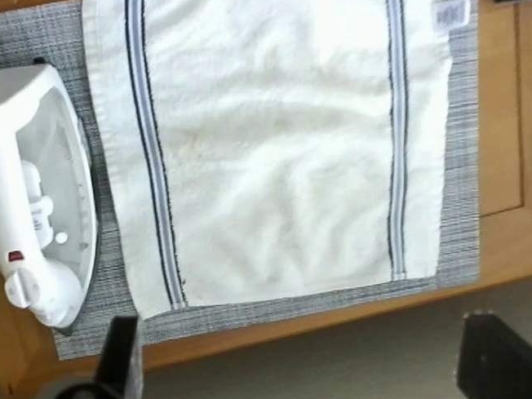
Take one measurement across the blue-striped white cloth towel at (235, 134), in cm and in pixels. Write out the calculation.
Real span ≈ 31.8 cm
Edge pixels: (105, 152), (447, 107)
Apparent span = sqrt((447 - 105)^2 + (152 - 107)^2) = 345 px
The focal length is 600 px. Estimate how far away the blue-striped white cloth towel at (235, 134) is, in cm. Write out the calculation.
Depth = focal length * real span / apparent span = 600 * 31.8 / 345 = 55.3 cm
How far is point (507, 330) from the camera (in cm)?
14.2
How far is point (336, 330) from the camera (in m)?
0.725
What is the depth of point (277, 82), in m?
0.532
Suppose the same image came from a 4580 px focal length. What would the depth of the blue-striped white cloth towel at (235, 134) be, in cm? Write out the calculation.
Depth = focal length * real span / apparent span = 4580 * 31.8 / 345 = 422.2 cm
